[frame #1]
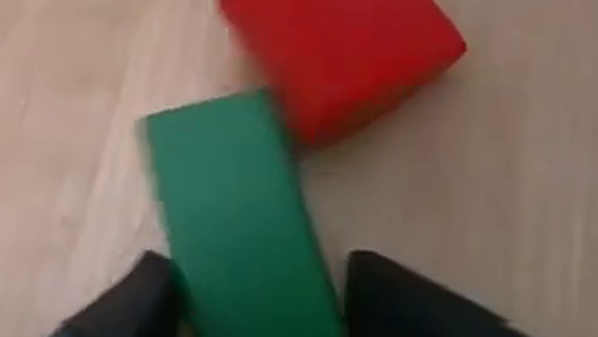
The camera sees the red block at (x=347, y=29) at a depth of nine centimetres.
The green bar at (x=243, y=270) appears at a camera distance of eight centimetres.
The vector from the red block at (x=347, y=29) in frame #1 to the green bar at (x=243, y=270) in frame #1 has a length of four centimetres.
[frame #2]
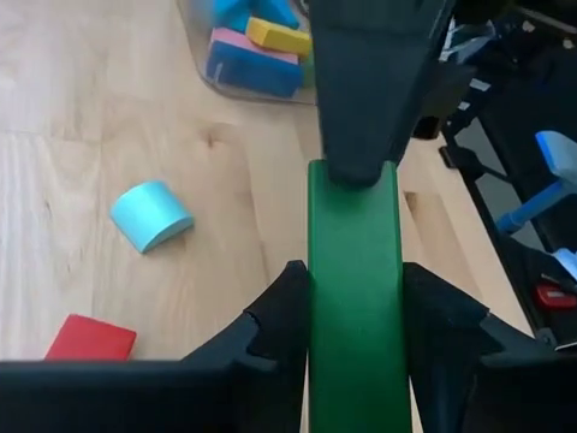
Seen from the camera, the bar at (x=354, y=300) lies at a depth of nine centimetres.
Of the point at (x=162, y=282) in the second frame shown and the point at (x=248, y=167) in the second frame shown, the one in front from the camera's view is the point at (x=162, y=282) in the second frame shown.
